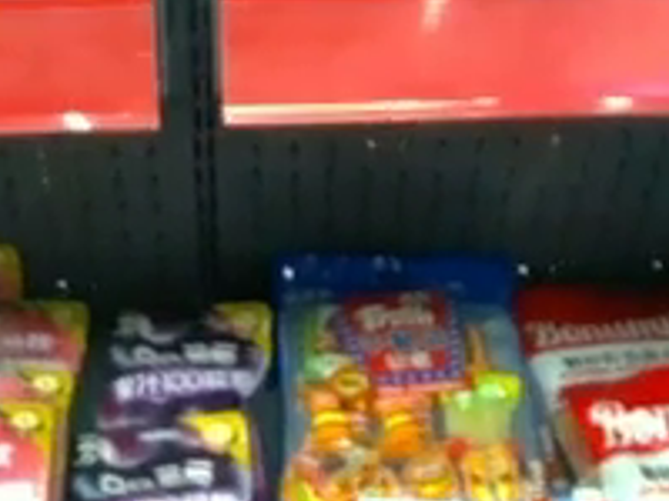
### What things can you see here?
Colourful snack or candy packets and a dark perforated shelf back with red panels above.

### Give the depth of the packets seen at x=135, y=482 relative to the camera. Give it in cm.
About 65.0 cm

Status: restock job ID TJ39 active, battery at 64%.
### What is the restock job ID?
TJ39

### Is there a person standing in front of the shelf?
No, there is nobody in view.

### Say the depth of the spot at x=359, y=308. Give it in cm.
About 73.3 cm

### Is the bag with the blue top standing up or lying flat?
It is standing upright against the back of the shelf.

